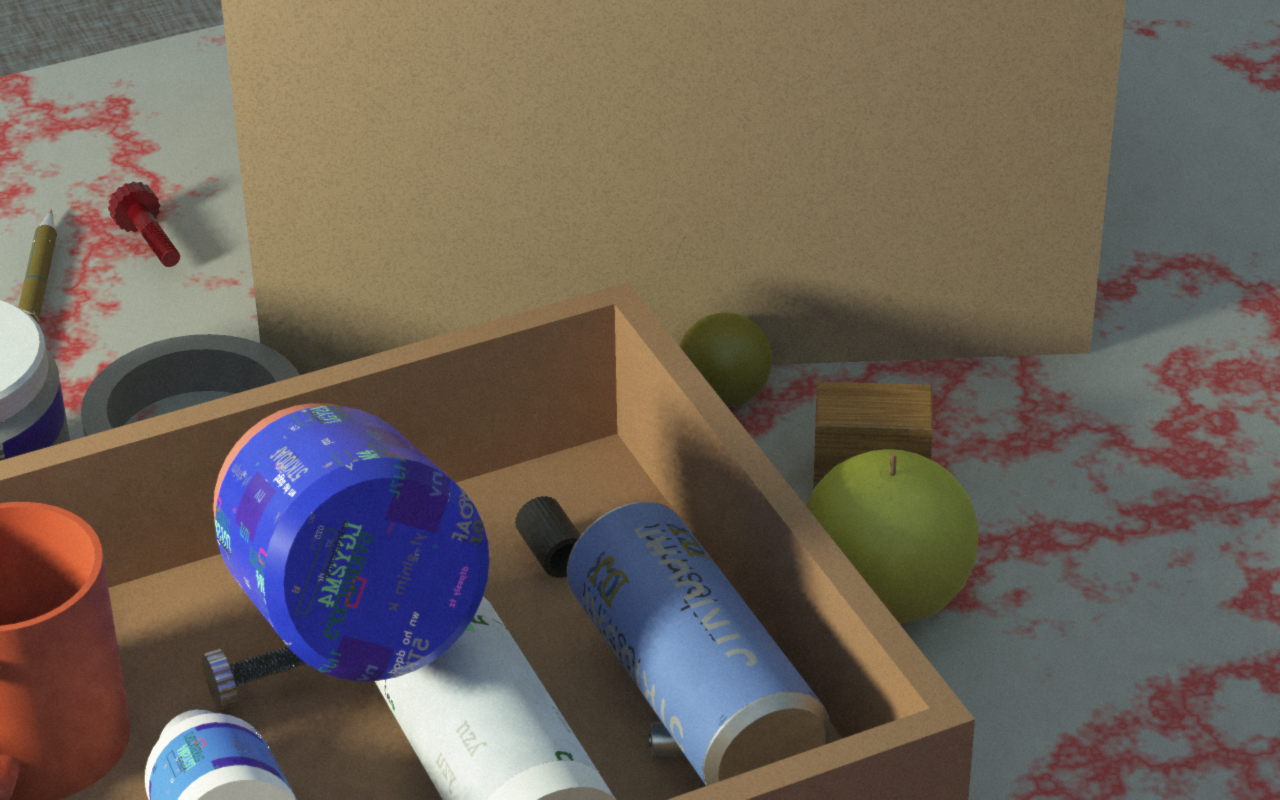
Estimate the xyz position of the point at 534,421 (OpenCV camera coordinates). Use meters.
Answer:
(-0.046, 0.009, 1.310)

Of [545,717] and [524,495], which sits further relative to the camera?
[524,495]

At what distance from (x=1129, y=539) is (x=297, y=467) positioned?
380 millimetres

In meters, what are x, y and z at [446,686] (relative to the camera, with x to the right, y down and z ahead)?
(-0.073, 0.109, 1.136)

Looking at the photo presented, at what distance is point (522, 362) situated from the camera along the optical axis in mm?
1288

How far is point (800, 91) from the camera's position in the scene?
128.8 cm

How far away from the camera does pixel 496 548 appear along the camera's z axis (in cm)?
127.6

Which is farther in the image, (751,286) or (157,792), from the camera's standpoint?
(751,286)

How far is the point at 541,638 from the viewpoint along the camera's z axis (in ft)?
4.042

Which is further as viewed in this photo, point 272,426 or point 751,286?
point 751,286

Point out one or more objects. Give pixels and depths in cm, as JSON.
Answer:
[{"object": "bolt", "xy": [141, 217], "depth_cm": 145.0}, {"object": "bottle", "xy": [490, 723], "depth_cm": 111.6}]

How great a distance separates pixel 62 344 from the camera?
4.586 feet

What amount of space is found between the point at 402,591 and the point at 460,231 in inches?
10.52

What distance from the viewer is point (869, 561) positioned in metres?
1.199

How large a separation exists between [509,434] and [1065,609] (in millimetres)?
253

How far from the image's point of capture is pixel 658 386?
1269mm

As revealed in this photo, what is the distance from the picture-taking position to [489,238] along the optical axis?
132.8 centimetres

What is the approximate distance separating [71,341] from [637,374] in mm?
287
